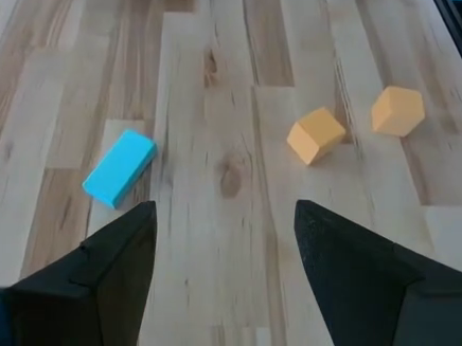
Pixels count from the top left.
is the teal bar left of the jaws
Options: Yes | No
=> Yes
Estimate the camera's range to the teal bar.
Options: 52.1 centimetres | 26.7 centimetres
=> 26.7 centimetres
